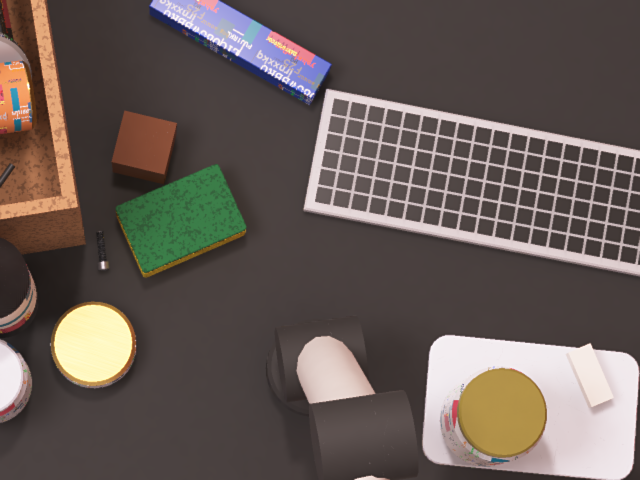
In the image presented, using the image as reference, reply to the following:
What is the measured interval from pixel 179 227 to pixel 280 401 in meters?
0.204

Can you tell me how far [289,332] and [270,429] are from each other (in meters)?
0.160

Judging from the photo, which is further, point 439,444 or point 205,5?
point 205,5

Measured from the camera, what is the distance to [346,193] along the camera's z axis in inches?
83.17

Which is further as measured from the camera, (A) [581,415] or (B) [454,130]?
(B) [454,130]

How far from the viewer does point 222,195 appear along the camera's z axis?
2.080 meters

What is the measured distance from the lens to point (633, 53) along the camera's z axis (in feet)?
7.146

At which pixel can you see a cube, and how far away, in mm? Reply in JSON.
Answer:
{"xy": [144, 147], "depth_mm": 2066}

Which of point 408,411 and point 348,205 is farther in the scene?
point 348,205

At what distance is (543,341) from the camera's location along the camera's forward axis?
2.121m

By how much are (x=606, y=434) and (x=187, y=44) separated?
2.013 feet

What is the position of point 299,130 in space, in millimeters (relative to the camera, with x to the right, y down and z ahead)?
(-21, -114, 2137)

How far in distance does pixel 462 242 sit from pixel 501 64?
19.6 centimetres

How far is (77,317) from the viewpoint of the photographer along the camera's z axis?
2.053 meters

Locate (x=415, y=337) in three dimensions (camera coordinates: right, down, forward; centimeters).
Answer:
(9.8, 10.1, 211.2)

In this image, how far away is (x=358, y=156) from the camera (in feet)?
6.965

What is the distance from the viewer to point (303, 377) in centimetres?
190.2

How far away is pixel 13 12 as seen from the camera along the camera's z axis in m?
2.130

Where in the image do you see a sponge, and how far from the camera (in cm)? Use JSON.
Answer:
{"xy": [180, 220], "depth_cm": 207.3}
